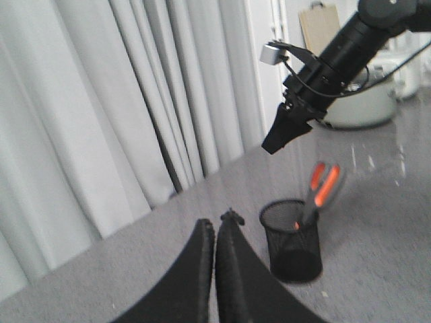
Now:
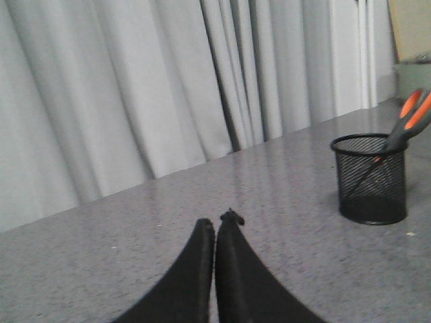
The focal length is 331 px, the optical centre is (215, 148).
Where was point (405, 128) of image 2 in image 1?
[316, 202]
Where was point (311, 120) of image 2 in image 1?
[243, 145]
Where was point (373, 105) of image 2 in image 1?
hidden
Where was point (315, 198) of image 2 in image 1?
hidden
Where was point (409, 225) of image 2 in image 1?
[324, 282]
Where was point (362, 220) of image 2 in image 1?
[287, 279]
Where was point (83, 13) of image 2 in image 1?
[10, 98]
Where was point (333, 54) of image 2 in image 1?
[257, 85]
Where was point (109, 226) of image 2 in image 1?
[64, 312]
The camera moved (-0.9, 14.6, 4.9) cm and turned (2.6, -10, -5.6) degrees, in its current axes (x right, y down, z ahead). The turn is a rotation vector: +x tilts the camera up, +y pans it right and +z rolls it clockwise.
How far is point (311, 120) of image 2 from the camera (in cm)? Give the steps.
In image 1: (243, 145)
Lens distortion: small
Corrected for the turn = (243, 145) rotated by (-2.6, 10, 5.6) degrees = (302, 166)
Parallax in y = 166 − 120 = 46 px
Pixels from centre = 166 − 148 = 18 px
Depth = (focal length × move down − pixels from centre × move ahead) / parallax = (331 × 14.6 − 18 × 4.9) / 46 = (4832.6 − 88.2) / 46 = 4744.4 / 46 = 103.1 cm
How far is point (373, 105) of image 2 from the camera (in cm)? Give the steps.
In image 1: hidden, so can't triangulate
Depth by eye ≈ 109.9 cm
